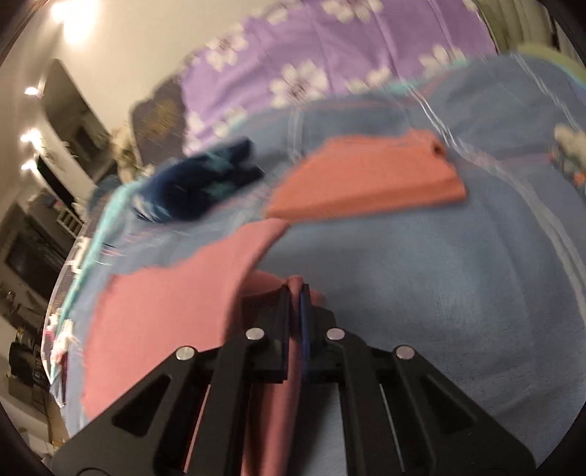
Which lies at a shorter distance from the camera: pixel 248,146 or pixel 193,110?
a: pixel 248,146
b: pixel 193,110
a
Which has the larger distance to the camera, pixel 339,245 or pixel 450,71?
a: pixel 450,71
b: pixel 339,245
a
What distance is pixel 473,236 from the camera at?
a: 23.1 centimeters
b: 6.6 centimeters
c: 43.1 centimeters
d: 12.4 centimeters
d
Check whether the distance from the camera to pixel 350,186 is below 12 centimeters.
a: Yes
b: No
b
